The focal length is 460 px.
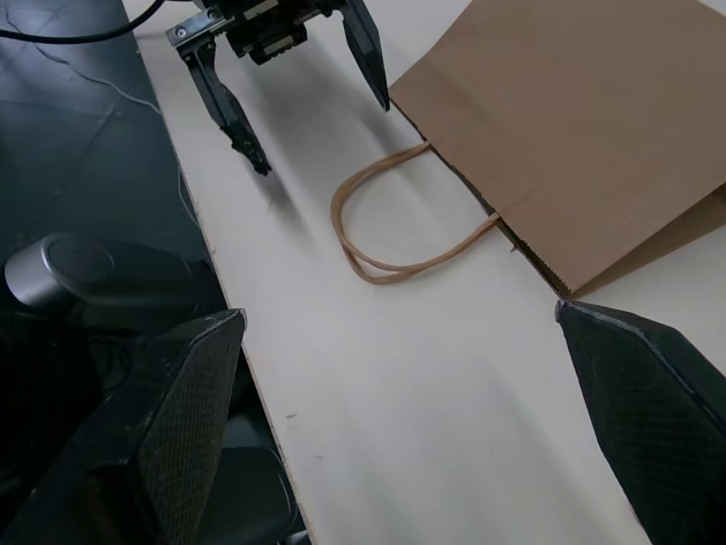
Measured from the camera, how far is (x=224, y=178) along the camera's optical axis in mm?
290

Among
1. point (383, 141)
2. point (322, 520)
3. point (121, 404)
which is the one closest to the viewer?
point (121, 404)

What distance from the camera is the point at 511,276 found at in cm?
23.9

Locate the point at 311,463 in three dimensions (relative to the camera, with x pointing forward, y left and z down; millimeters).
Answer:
(206, 24, 87)

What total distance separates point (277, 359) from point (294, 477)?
0.184 feet

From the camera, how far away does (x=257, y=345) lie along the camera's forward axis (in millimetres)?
235

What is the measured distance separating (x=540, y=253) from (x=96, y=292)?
338mm

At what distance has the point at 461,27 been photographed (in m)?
0.299

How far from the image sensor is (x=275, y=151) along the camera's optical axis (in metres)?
0.297

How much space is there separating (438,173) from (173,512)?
24.4cm

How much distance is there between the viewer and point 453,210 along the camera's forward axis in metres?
0.263

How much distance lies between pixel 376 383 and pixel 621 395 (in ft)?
0.484

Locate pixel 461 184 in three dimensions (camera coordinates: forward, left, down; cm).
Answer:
(27.2, -5.8, -5.3)

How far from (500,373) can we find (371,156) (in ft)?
0.504

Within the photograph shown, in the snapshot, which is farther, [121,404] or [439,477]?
[439,477]

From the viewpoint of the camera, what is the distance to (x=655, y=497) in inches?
2.74

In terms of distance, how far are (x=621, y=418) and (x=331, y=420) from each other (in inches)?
6.02

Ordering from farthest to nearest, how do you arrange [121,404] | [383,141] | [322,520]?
[383,141]
[322,520]
[121,404]

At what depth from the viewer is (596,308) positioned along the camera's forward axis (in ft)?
0.303

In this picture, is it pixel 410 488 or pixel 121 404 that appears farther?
pixel 410 488

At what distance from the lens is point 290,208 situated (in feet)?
0.901

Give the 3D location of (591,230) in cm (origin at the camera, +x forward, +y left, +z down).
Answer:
(22.3, -11.2, -2.1)

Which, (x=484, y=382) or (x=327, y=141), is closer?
(x=484, y=382)
